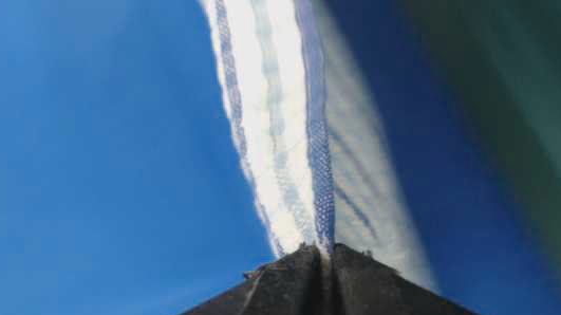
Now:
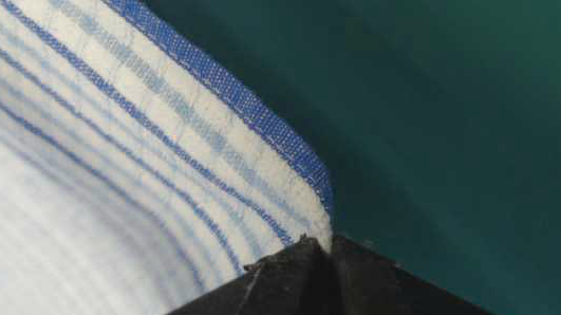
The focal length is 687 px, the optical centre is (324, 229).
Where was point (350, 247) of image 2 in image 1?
on the gripper
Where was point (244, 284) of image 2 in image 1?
on the gripper
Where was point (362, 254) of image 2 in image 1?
on the gripper
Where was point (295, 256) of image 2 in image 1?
on the gripper
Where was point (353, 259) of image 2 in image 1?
on the gripper
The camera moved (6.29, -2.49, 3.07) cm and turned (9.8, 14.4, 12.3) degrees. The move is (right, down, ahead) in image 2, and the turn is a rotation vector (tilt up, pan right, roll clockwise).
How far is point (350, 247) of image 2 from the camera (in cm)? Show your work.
In image 1: it moves with the camera, so can't triangulate
Estimated depth ~ 13.9 cm
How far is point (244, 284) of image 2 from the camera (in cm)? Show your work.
In image 1: it moves with the camera, so can't triangulate
Estimated depth ~ 11.1 cm
